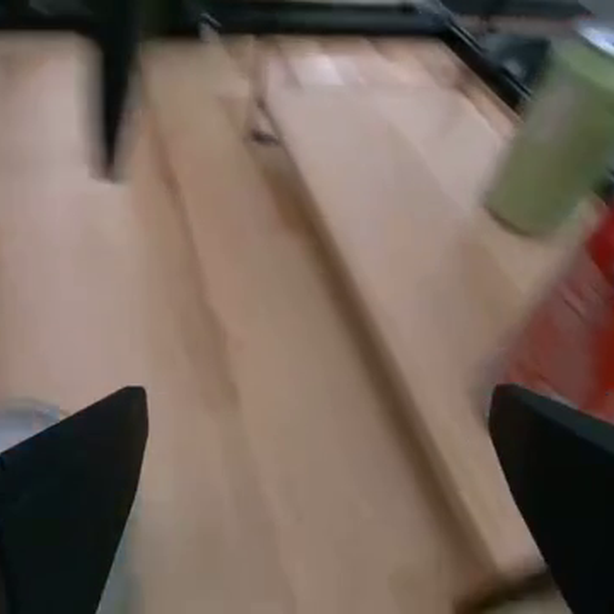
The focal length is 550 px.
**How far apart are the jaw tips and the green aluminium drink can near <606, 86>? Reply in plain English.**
Straight-line range from the fingertips to the green aluminium drink can: 11.8 inches.

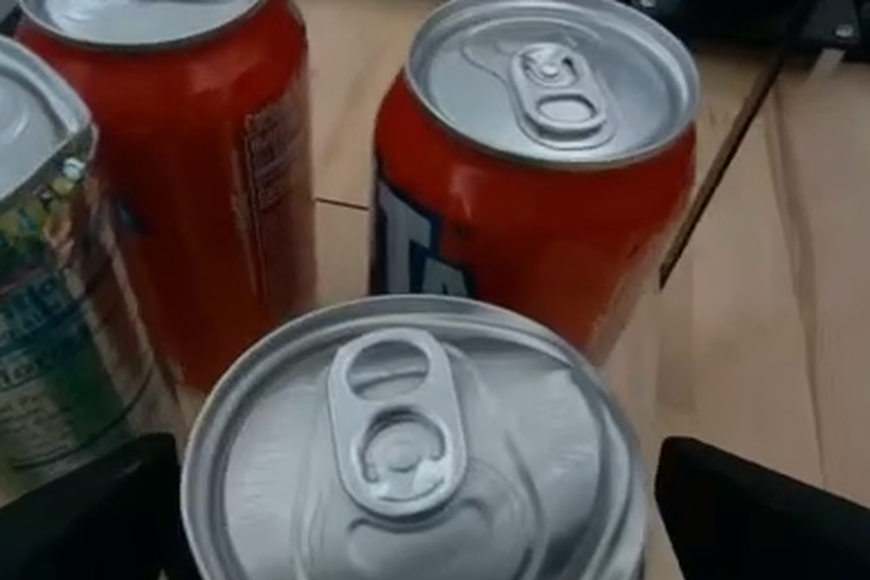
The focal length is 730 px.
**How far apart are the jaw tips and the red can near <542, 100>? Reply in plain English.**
Straight-line range from the fingertips to the red can near <542, 100>: 2.7 inches.

